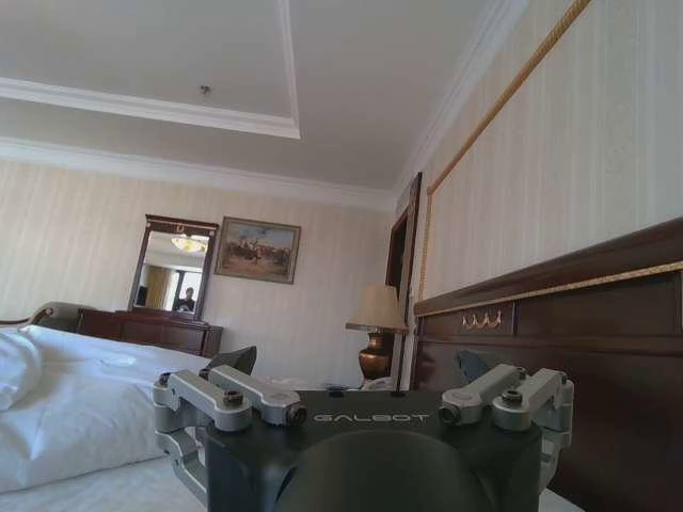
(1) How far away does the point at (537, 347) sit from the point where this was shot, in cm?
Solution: 112.2
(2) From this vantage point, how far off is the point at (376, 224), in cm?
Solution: 443.2
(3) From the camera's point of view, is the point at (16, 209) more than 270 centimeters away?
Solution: yes
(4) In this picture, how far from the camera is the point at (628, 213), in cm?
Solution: 90.2
